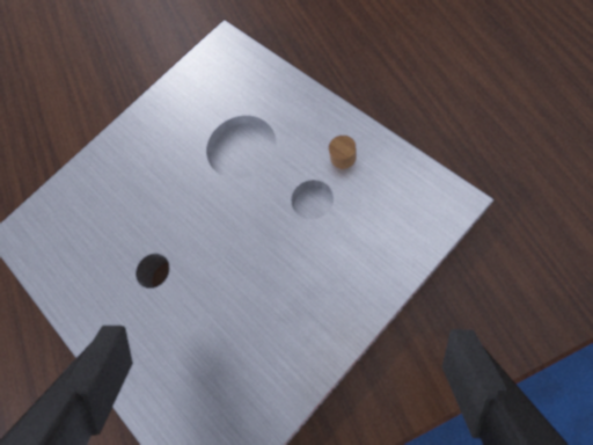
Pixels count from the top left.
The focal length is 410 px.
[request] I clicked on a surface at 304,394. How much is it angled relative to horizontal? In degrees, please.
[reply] 0
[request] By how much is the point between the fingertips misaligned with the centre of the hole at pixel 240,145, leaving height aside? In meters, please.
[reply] 0.10
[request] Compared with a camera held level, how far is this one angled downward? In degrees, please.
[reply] 68
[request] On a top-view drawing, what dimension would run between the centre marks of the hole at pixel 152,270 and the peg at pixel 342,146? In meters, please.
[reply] 0.10
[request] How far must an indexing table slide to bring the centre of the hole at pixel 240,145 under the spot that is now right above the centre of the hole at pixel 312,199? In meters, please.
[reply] 0.04
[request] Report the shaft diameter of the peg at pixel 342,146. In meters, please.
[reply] 0.01
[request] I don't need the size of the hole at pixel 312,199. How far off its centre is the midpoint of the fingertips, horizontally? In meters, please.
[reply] 0.06
